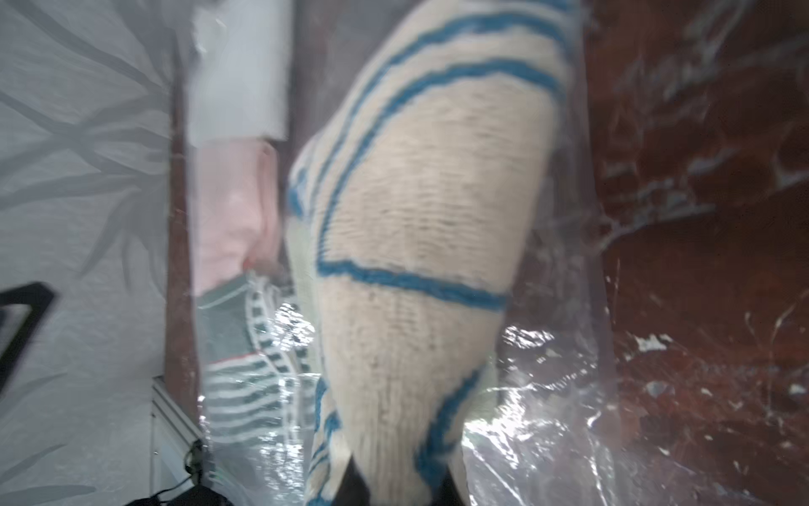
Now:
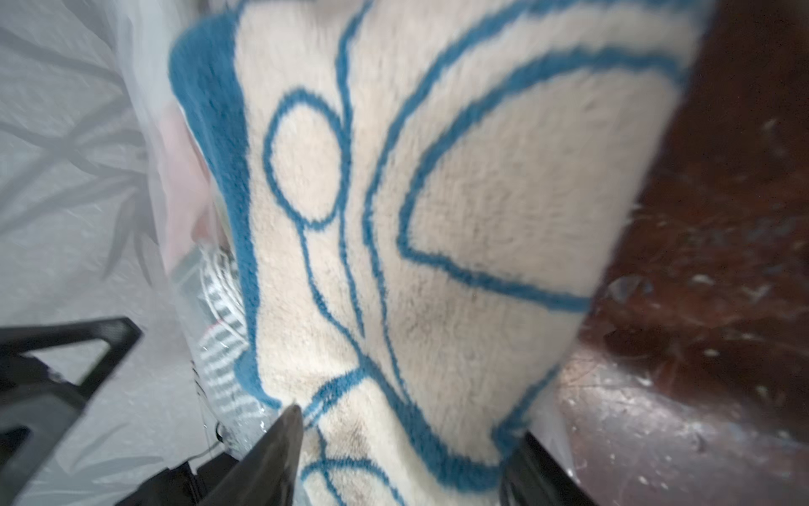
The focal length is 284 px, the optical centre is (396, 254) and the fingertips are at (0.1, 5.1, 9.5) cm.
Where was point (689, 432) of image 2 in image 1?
[691, 488]
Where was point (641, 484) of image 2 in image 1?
out of view
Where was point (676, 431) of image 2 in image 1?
[682, 486]
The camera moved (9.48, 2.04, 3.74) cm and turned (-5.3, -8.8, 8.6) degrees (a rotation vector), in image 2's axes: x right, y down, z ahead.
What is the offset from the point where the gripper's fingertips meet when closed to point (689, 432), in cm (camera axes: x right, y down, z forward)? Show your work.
Same point in image 1: (691, 488)
Lens distortion: small
Without the rotation = (691, 488) rotated by (5.3, 8.8, -8.6) degrees = (810, 434)
Shift in x = 810 - 689 = 121 px
Pixels from centre = 810 - 396 = 414 px
Depth = (focal length * move right - pixels from centre * move ahead) / shift = (284 * 9.48 - 414 * 3.74) / 121 = (2692.32 - 1548.36) / 121 = 1143.96 / 121 = 9.5 cm
Right of the camera ≈ 9.9 cm
Down from the camera ≈ 5.5 cm
From the fingertips = (right, down, depth) - fingertips = (9.9, 5.5, 9.5) - (0.1, 5.1, 9.5) = (9.8, 0.4, 0.0) cm
Between the fingers? no
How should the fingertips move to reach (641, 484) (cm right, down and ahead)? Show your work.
Same point in image 1: out of view, so can't triangulate
Depth ≈ 10.7 cm
Right of the camera ≈ 9.3 cm
Down from the camera ≈ 8.1 cm
From the fingertips = (right, down, depth) - fingertips = (9.3, 8.1, 10.7) - (0.1, 5.1, 9.5) = (9.2, 3.0, 1.2) cm
Between the fingers? no
